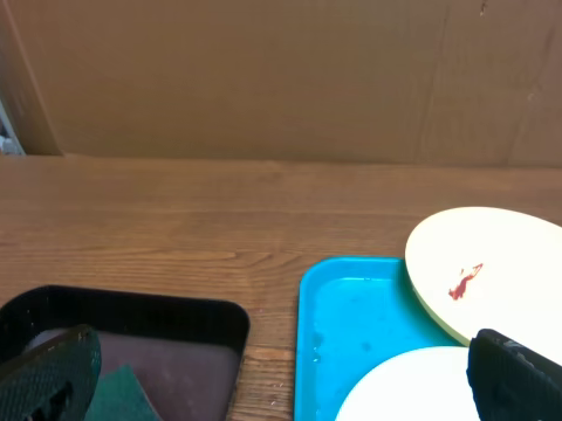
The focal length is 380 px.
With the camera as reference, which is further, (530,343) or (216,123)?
(216,123)

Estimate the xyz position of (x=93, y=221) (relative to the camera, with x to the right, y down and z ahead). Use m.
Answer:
(-0.230, 0.014, 0.466)

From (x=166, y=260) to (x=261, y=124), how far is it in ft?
0.952

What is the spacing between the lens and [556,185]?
53.4 cm

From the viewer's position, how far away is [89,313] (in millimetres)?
305

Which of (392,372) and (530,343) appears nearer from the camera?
(392,372)

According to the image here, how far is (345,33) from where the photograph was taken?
20.21 inches

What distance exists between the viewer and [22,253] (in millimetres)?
412

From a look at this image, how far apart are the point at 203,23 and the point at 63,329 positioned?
425 millimetres

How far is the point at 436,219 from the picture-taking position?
14.97 inches

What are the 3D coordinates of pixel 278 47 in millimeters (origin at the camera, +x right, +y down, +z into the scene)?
(-4, -230, 535)

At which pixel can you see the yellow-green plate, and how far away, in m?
(528, 281), 0.340 m

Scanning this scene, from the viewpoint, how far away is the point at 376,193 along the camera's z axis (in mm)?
521

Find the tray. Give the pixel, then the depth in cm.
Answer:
(348, 316), 32.3 cm

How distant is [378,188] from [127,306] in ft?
1.195

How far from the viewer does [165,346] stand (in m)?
0.298

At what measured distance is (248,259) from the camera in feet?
1.310

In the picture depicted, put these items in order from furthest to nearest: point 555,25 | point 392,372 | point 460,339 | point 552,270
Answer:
point 555,25 → point 552,270 → point 460,339 → point 392,372

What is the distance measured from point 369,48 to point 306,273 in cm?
34.4
